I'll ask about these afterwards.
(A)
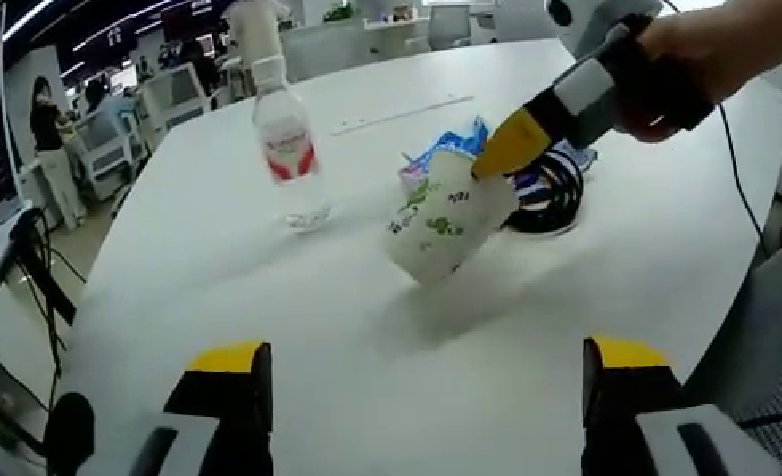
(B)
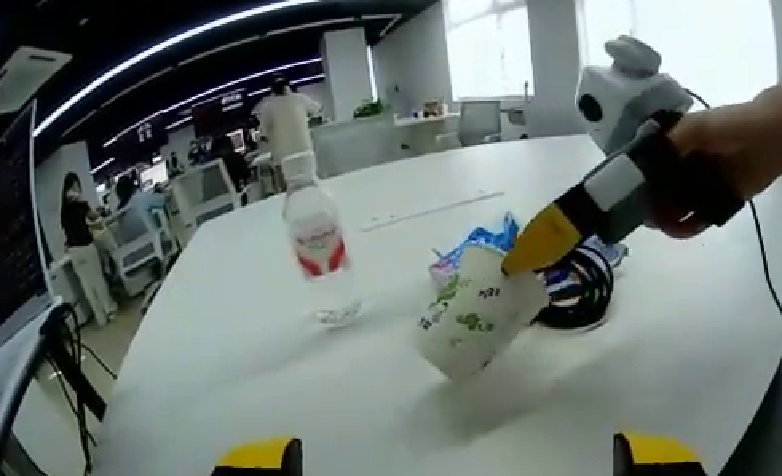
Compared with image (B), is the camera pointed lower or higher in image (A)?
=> lower
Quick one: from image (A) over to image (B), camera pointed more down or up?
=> up
